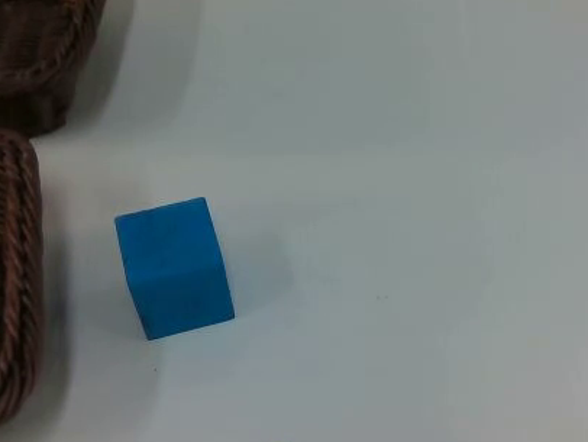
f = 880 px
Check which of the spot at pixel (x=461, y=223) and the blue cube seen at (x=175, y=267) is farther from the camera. The spot at pixel (x=461, y=223)
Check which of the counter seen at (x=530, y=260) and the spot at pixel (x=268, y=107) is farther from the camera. The spot at pixel (x=268, y=107)
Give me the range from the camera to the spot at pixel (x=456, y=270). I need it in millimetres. 493 mm
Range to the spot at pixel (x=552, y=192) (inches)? 20.8 in
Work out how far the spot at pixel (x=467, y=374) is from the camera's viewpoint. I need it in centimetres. 44.6 cm
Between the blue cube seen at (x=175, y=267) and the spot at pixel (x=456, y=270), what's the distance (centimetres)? 15.8 cm
